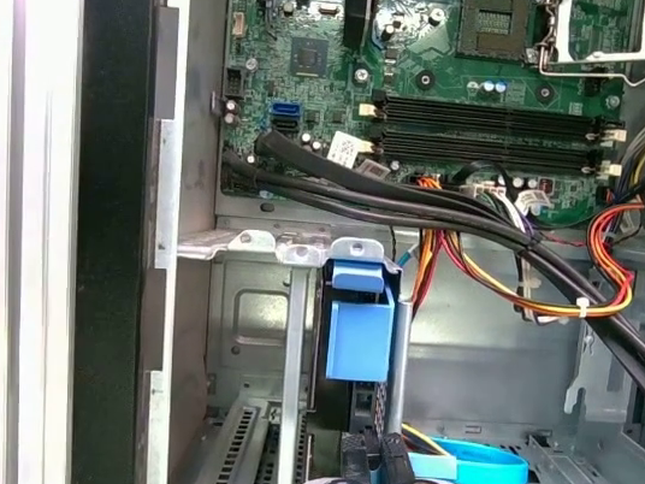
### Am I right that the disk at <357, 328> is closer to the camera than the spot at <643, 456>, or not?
Yes.

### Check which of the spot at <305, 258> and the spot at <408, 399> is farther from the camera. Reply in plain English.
The spot at <408, 399>.

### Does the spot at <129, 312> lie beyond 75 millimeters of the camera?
Yes.

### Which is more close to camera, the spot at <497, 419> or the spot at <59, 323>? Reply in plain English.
The closer one is the spot at <59, 323>.

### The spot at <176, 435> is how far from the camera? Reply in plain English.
It's roughly 225 millimeters from the lens.

